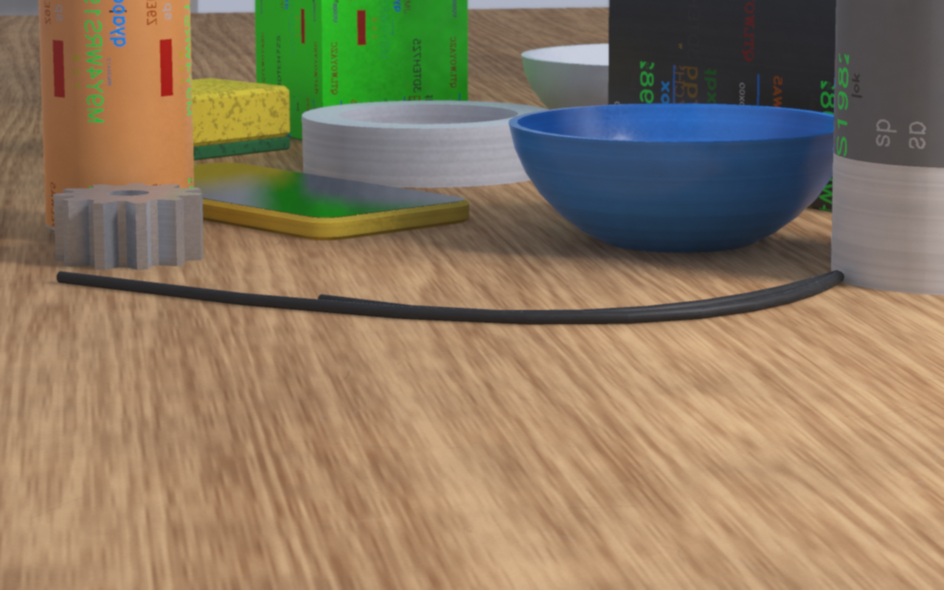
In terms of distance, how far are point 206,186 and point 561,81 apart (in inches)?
9.38

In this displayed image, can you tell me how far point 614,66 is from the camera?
1085 millimetres

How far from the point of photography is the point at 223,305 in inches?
31.74

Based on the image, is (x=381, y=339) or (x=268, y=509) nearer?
(x=268, y=509)

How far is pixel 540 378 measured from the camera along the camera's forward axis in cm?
69.9

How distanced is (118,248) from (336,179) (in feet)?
0.551

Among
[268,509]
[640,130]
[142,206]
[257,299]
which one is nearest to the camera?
[268,509]

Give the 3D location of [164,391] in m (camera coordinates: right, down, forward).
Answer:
(-0.080, 0.025, 0.685)

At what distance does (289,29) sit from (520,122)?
0.314 metres

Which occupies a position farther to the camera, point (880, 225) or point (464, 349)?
point (880, 225)

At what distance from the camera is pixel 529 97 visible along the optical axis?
4.611 feet

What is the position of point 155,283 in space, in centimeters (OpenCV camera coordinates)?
(-9.9, -0.4, 82.3)

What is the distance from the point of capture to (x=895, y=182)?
82.0 cm

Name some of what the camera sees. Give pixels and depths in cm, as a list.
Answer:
- gear [128,226]: 87.2 cm
- bowl [677,175]: 86.6 cm

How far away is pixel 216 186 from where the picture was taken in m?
1.007

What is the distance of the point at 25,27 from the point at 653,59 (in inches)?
36.42

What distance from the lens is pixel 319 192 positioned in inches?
38.99

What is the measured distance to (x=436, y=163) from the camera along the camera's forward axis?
3.483 feet
